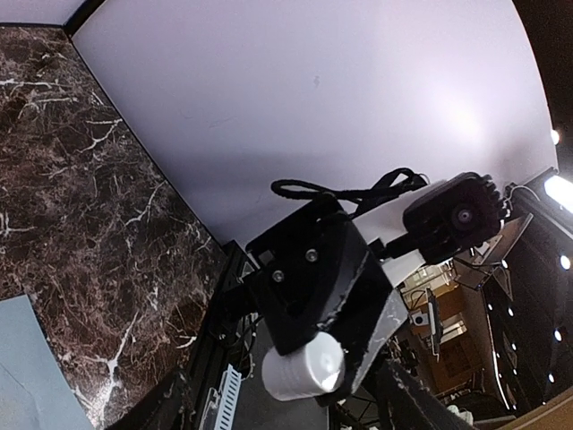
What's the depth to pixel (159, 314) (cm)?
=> 45.2 cm
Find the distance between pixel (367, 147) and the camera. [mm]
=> 670 mm
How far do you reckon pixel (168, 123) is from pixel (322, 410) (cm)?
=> 85.0 cm
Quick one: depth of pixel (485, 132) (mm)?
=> 619 mm
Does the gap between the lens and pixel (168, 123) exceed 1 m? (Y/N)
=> N
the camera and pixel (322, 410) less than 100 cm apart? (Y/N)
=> Y
